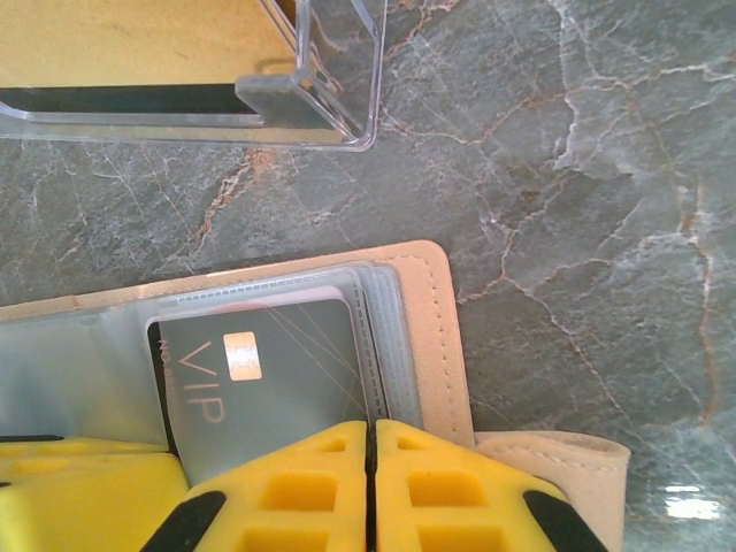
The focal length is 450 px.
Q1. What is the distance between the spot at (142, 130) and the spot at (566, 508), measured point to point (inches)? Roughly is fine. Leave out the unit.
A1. 5

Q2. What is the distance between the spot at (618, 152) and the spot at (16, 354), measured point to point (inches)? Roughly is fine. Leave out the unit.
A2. 6

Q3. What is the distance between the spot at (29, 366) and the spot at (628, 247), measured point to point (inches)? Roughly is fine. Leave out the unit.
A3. 6

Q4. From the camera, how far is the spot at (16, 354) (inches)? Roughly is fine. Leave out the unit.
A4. 5

